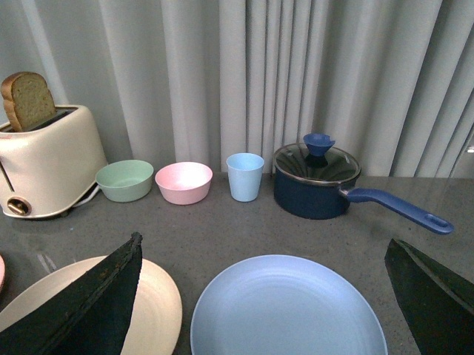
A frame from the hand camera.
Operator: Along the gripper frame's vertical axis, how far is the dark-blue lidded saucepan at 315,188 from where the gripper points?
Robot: 205 mm down
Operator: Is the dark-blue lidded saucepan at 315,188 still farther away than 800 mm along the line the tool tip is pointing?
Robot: Nope
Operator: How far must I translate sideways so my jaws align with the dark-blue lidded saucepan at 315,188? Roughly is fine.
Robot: 129 mm right
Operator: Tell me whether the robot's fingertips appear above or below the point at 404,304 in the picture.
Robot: Above
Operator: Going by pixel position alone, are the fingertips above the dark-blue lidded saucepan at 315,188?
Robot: Nope
